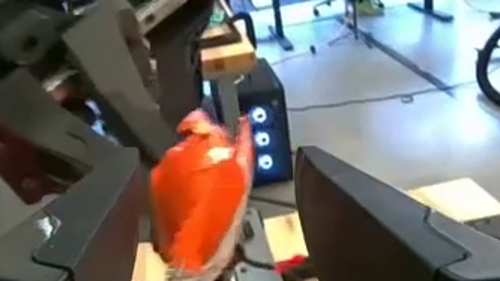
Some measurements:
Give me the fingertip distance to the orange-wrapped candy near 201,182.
0.3 in.
